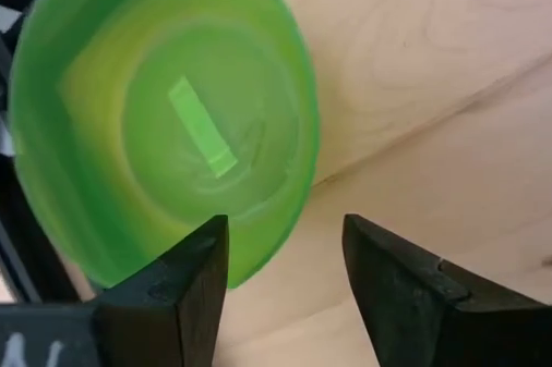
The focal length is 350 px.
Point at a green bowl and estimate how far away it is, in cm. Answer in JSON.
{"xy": [167, 127], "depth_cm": 15.6}
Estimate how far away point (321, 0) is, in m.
0.129
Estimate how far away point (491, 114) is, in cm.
11.5
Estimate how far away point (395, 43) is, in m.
0.122
